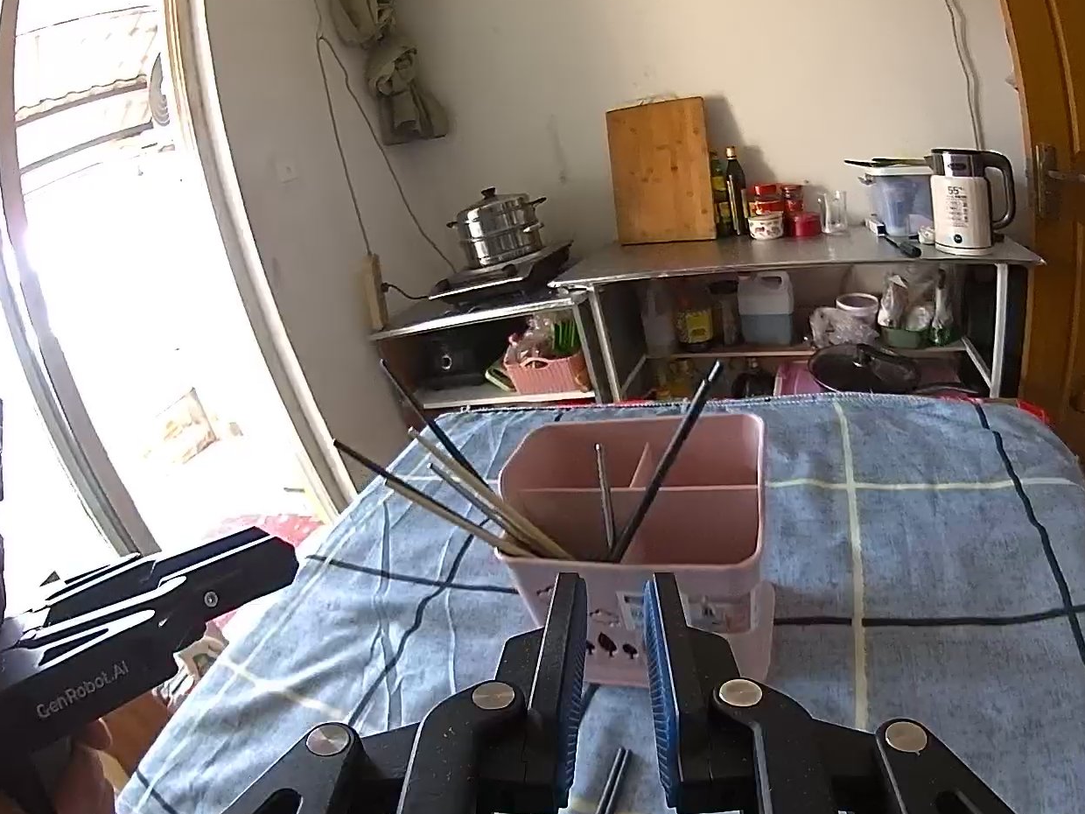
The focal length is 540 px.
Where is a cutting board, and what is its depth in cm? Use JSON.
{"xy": [660, 170], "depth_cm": 143.0}
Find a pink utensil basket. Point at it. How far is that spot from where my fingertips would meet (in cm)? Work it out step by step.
Where the fingertips would meet: pixel (615, 604), depth ≈ 12.9 cm
Pink utensil basket: pixel (703, 529), depth ≈ 29.7 cm
Ahead = object depth − fingertip depth = 29.7 − 12.9 = 16.8 cm
Right of the fingertips ≈ 5.1 cm
Down from the fingertips ≈ 0.5 cm
Total distance = √(ahead² + right² + down²) = √(16.8² + 5.1² + 0.5²) = 17.6 cm
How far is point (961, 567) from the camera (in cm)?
32.5
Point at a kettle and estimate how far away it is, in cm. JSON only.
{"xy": [962, 201], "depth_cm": 88.0}
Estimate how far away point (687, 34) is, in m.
1.22
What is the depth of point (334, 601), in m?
0.45
